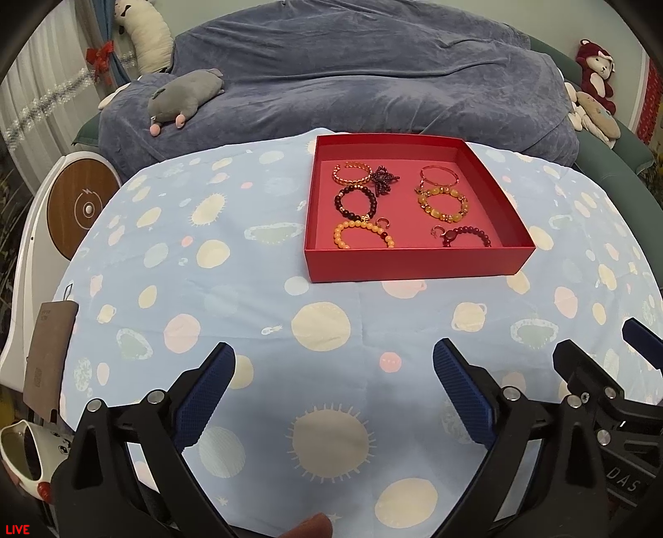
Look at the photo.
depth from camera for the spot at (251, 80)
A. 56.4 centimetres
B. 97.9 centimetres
B
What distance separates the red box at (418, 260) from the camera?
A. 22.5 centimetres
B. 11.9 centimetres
A
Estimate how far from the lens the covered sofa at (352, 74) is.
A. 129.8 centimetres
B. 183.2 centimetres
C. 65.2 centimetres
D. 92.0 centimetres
D
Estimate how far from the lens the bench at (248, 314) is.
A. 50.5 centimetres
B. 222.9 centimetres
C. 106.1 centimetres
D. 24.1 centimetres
D
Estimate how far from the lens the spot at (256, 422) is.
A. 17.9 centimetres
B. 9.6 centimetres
A
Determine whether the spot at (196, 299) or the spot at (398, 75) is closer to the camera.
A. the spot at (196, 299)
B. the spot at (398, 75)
A
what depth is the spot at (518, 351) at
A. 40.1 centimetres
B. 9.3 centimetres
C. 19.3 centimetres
C
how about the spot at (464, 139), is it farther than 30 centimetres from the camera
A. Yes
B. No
A
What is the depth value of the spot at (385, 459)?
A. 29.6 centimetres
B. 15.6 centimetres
B
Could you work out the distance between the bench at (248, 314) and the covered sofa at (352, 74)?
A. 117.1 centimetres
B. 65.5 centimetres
A
